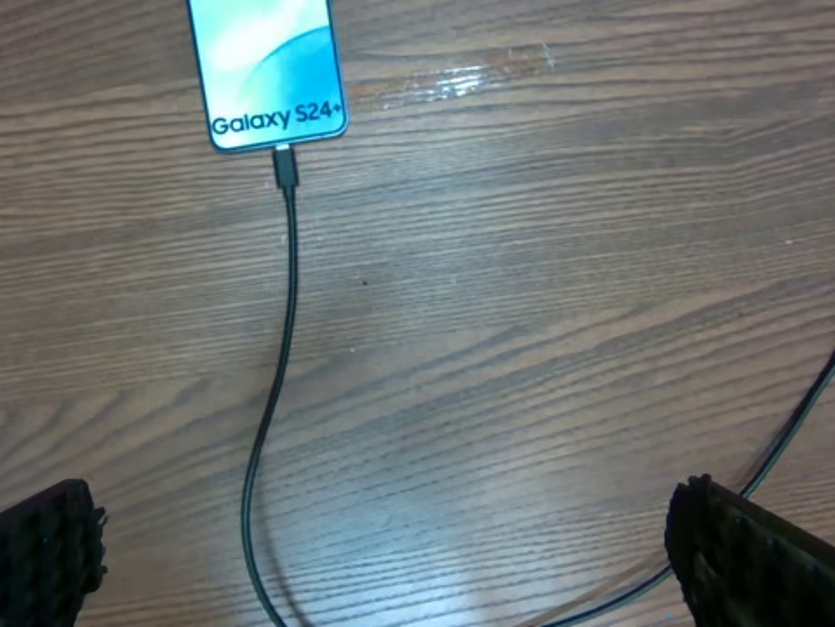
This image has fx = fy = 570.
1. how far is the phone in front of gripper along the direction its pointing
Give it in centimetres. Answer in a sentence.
Moving straight along its axis, the tool tip reaches the level of the phone after 26.0 centimeters.
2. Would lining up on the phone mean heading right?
no
